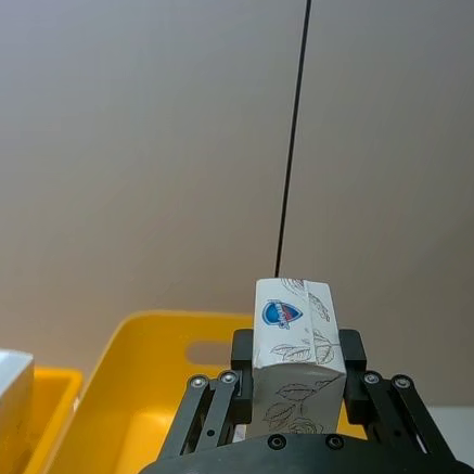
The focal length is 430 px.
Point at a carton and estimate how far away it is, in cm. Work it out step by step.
Position in the image: (298, 371)
Opposite edges: (253, 356), (343, 362)
Span in the image = √((343 - 253)² + (362 - 356)²) = 90 px
Actual span ≈ 3.3 cm
Depth = focal length · actual span / span in the image = 430 · 3.3 / 90 = 15.8 cm
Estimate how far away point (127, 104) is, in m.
0.39
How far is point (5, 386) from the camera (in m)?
0.31
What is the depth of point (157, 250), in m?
0.44
